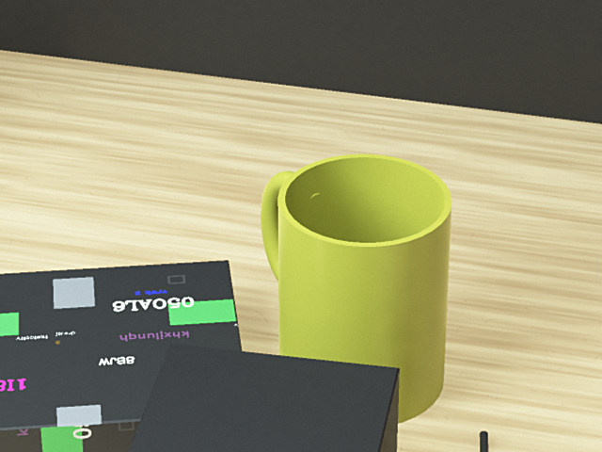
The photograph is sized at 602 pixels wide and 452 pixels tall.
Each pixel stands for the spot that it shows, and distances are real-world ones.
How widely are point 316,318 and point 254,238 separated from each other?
0.17 metres

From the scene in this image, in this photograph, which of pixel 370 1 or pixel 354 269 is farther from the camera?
pixel 370 1

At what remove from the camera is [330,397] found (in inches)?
36.32

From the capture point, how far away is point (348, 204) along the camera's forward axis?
105.0 cm

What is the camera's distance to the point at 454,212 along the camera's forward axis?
1183 millimetres

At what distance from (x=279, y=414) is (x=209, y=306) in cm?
15.7

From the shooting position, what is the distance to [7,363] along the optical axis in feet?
3.35

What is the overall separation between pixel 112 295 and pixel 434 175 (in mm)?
169

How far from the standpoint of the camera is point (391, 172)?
40.86 inches

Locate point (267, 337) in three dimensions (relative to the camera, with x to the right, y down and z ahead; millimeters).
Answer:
(-16, 54, 1087)

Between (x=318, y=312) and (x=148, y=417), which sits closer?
(x=148, y=417)

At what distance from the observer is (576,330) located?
1.09m

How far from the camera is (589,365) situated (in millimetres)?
1068

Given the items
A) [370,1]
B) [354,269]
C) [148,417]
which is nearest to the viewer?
[148,417]

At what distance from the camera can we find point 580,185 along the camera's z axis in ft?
3.96

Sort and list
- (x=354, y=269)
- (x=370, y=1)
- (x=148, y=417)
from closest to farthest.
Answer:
(x=148, y=417)
(x=354, y=269)
(x=370, y=1)

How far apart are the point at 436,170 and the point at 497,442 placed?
0.781 ft

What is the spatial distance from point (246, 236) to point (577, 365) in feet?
0.64

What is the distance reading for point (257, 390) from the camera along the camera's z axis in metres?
0.93

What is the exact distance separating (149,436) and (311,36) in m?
0.43

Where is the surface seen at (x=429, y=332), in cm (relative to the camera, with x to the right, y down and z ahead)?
(5.9, 4.9, 101.5)

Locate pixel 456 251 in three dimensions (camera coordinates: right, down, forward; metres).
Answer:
(0.081, 0.013, 1.151)

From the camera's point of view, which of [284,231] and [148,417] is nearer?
[148,417]
